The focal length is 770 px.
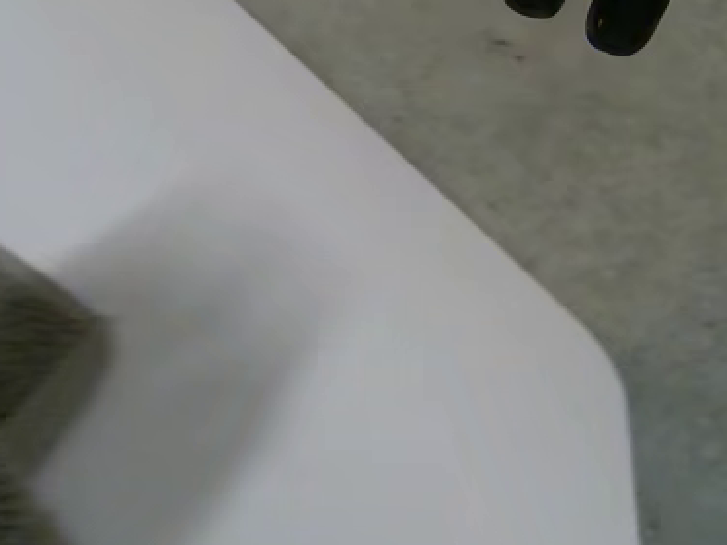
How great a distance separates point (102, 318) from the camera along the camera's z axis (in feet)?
0.911

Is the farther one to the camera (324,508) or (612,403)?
(612,403)

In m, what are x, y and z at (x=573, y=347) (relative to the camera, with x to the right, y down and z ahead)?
(0.149, 0.053, 0.566)

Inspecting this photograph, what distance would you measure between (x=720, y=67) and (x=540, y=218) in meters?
0.157

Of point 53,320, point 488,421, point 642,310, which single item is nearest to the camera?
point 53,320

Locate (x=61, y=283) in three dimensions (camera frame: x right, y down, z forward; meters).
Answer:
(-0.110, 0.004, 0.274)

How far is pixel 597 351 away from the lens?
59.4 centimetres

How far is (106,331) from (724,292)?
1.502 ft

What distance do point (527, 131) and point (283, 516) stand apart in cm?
36.2

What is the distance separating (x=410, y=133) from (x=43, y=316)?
0.364 m

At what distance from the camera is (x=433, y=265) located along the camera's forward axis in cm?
49.1

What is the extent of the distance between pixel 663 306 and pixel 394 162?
22.6 cm

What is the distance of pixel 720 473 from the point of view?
638mm

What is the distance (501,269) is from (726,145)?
0.170m

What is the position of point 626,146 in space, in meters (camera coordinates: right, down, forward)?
(0.182, -0.088, 0.539)

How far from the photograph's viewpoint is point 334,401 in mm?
336

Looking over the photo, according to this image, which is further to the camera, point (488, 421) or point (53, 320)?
point (488, 421)

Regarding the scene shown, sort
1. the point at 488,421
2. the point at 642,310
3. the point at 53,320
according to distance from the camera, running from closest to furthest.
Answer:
the point at 53,320 < the point at 488,421 < the point at 642,310

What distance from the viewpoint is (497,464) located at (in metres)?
0.398

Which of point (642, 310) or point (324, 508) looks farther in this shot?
point (642, 310)

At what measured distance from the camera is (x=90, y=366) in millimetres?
260

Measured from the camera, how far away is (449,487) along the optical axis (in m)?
0.357

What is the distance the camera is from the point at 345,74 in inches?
22.13
